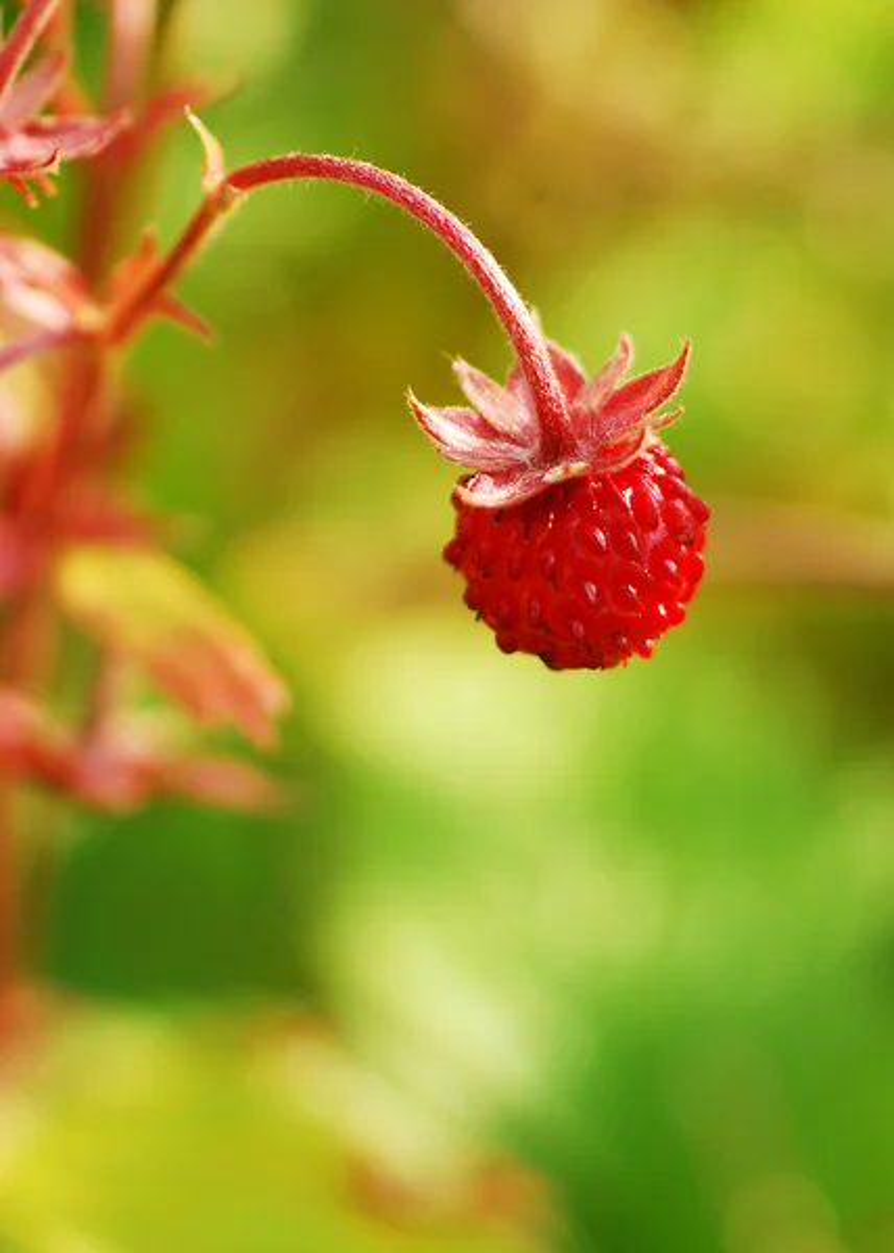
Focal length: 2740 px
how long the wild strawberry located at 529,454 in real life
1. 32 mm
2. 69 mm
1

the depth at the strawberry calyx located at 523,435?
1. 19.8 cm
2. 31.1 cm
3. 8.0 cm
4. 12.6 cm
4

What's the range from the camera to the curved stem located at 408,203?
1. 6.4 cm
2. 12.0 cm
2

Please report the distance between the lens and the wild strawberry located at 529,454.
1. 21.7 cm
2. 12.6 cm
2

